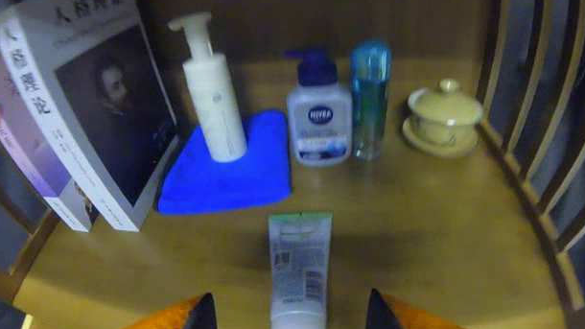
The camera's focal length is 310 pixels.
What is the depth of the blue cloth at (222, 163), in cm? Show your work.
Actual size: about 12.8 cm
Endpoints: (168, 171), (288, 154)
Size in the image = sqrt((288 - 168)^2 + (171 - 154)^2) = 121 px
Distance = focal length * actual size / size in the image = 310 * 12.8 / 121 = 32.8 cm
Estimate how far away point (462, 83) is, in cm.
34.4
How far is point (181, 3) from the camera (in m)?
0.29
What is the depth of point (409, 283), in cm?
22.1
